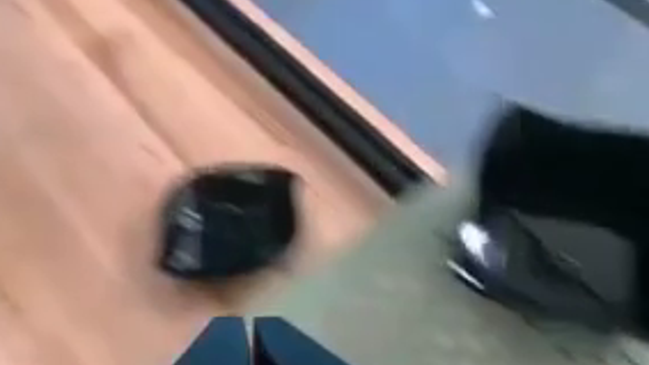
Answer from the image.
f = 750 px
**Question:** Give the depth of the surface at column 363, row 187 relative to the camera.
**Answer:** ~52.4 centimeters

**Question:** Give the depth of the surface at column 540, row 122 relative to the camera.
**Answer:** ~31.0 centimeters

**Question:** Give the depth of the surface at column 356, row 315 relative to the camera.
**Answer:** ~29.9 centimeters

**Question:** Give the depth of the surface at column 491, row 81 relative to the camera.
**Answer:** ~181.9 centimeters

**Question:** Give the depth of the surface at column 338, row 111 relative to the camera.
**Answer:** ~54.7 centimeters

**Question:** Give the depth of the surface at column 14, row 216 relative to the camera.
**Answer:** ~49.1 centimeters

